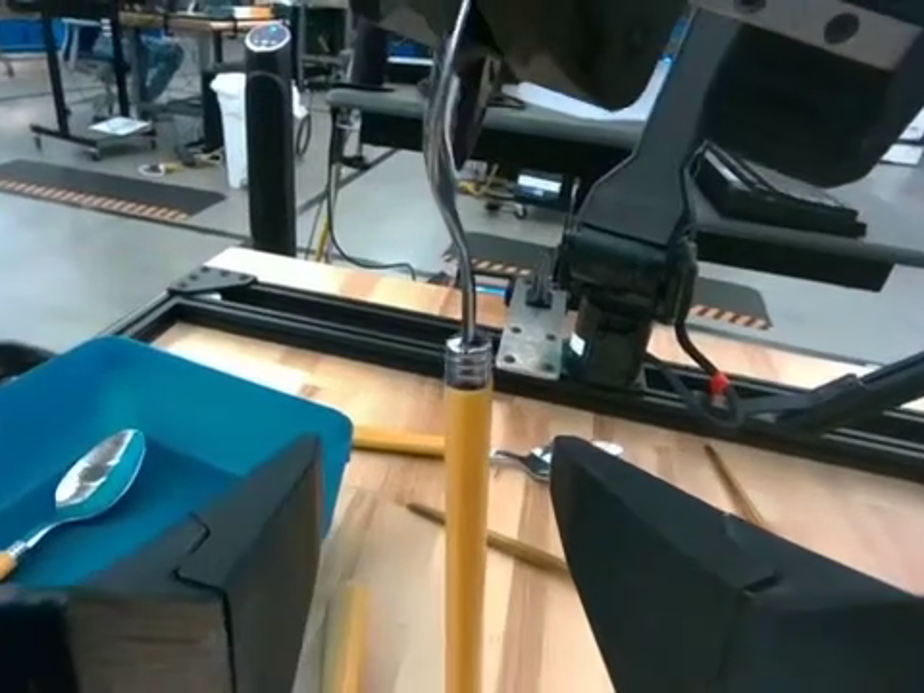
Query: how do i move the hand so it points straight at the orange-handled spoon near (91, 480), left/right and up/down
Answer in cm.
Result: left: 17.4 centimetres / down: 13.0 centimetres
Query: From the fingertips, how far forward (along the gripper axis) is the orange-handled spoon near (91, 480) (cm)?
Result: 20.4 centimetres
